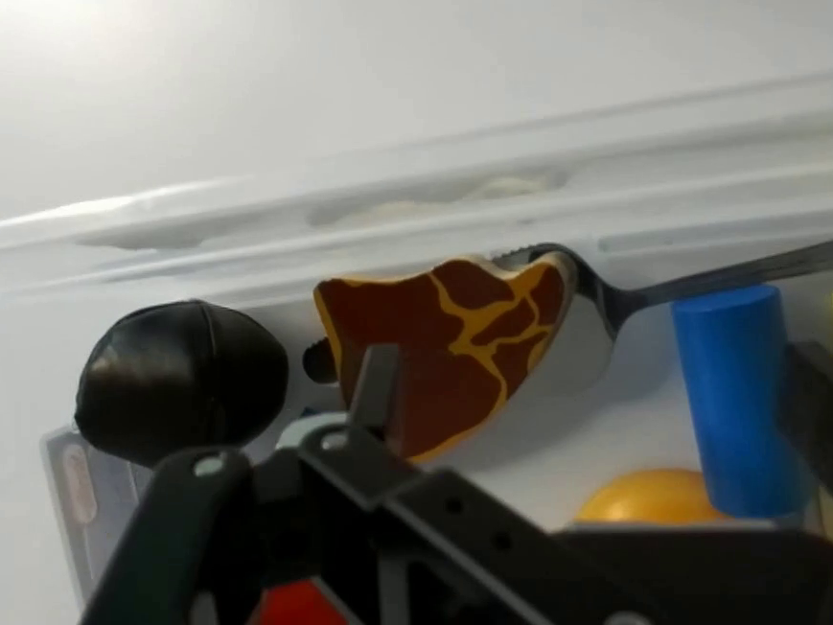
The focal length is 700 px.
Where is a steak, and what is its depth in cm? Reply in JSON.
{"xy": [451, 347], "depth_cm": 21.3}
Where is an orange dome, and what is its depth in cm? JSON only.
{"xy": [652, 497], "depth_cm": 21.1}
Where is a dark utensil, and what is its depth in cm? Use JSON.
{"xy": [756, 265], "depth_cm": 21.1}
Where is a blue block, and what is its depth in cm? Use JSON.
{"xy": [738, 405], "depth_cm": 19.3}
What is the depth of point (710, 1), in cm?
20.8
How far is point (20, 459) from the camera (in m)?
0.29
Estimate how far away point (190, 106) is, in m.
0.25
